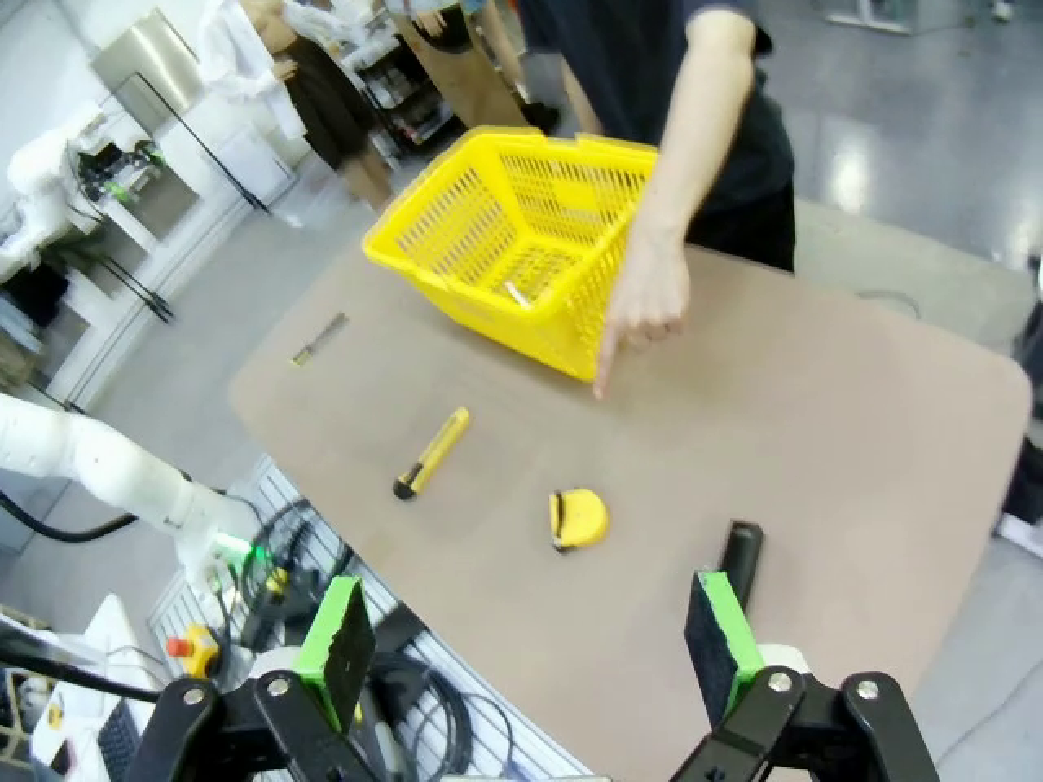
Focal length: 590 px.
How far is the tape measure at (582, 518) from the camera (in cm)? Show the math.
True size ≈ 6.4 cm
Edges: (549, 521), (609, 516)
Size in pixels = sqrt((609 - 549)^2 + (521 - 516)^2) = 60 px
Distance = focal length * true size / size in pixels = 590 * 6.4 / 60 = 62.9 cm
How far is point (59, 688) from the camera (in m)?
0.970
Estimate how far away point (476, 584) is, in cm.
64.4
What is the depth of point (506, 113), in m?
2.125
